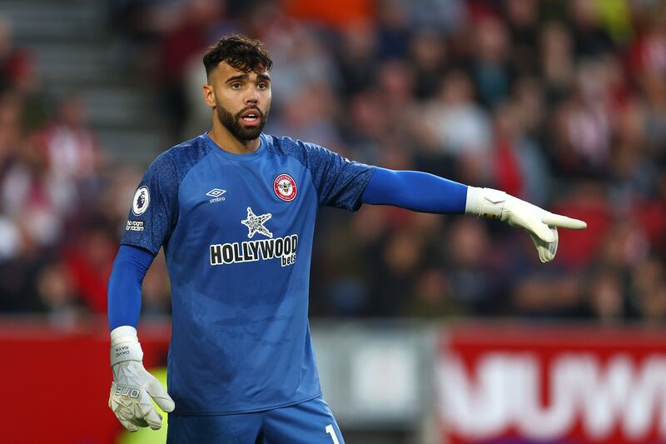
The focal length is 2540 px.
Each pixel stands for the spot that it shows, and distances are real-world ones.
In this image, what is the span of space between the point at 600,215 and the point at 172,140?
4677 mm

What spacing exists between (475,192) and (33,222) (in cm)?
1163

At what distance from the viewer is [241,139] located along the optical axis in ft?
34.1

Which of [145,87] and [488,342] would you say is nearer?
[488,342]

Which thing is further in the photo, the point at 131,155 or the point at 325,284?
the point at 131,155

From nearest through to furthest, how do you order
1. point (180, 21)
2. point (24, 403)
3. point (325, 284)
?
point (24, 403), point (325, 284), point (180, 21)

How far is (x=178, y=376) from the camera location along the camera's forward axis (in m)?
10.4

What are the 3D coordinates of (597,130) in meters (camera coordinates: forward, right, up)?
(29.44, 3.06, 1.06)

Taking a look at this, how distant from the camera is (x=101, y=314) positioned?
68.9 feet

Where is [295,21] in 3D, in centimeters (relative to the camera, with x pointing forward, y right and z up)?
(2866, -43, 226)

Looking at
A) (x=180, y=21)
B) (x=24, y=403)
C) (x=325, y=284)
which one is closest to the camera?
(x=24, y=403)

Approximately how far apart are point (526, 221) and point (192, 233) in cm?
143

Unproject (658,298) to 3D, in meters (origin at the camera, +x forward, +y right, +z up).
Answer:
(23.95, 3.06, -0.72)

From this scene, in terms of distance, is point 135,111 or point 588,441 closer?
point 588,441

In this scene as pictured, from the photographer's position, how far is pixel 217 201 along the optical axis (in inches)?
403

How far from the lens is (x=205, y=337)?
403 inches

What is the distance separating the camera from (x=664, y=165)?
29.1 metres

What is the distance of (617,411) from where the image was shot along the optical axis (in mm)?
21156

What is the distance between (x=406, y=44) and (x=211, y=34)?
118 inches

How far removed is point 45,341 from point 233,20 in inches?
354

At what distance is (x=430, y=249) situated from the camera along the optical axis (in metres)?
23.0

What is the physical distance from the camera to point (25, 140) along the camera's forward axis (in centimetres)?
2292
